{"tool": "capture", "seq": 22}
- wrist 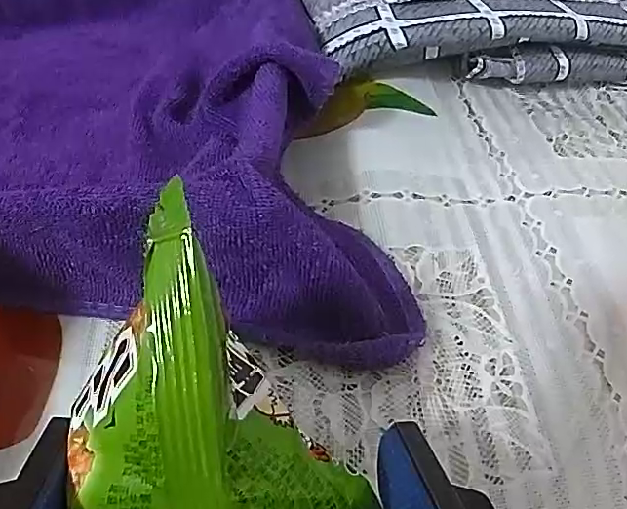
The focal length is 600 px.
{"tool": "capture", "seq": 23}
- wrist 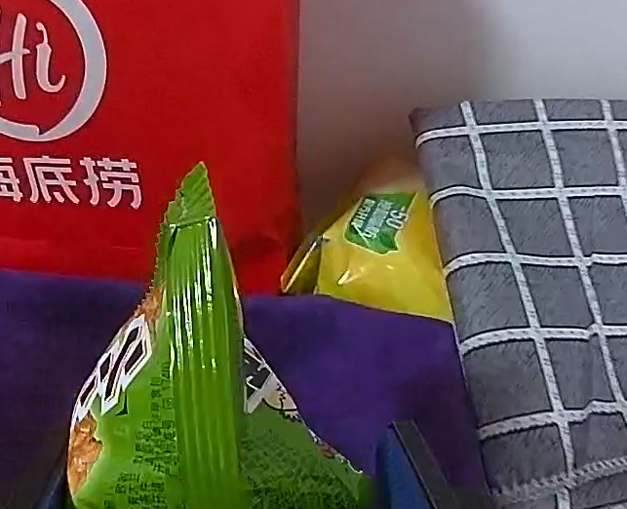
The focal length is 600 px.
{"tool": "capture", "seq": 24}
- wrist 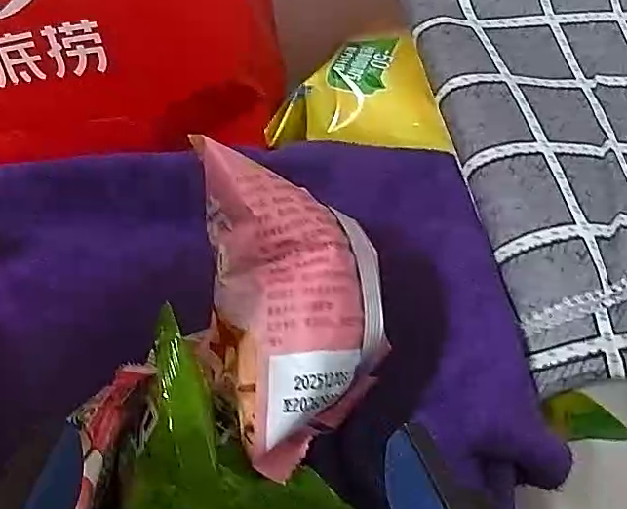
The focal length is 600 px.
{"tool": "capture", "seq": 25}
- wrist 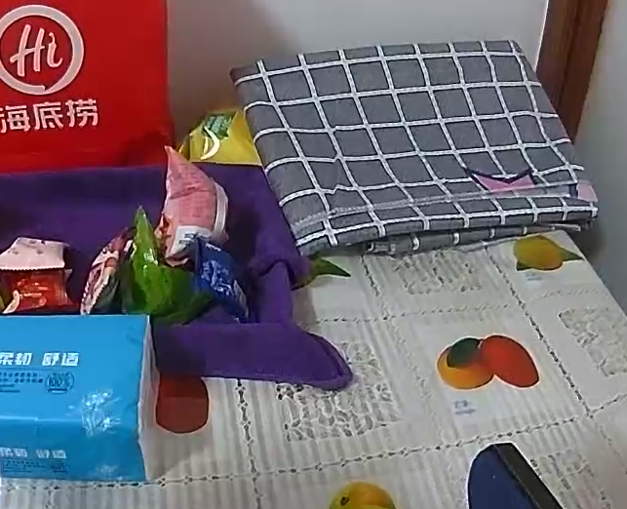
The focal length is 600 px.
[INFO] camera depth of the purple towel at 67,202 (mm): 518
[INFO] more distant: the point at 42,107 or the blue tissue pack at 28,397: point at 42,107
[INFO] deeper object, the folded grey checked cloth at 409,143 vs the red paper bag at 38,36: folded grey checked cloth
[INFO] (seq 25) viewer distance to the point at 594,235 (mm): 707
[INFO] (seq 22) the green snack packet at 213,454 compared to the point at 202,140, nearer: green snack packet at 213,454
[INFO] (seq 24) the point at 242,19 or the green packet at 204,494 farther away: point at 242,19
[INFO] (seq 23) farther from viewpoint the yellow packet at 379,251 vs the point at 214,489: yellow packet at 379,251
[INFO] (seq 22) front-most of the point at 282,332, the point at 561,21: point at 282,332
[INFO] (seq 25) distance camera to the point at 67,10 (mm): 432
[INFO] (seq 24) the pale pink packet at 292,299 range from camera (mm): 159
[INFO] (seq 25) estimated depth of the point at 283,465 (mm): 347
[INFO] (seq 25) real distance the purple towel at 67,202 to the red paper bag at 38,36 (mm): 157
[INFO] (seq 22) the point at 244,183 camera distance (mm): 143
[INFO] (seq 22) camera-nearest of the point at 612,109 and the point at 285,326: point at 285,326
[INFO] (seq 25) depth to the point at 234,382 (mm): 393
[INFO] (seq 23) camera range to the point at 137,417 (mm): 82
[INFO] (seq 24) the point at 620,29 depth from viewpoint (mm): 263
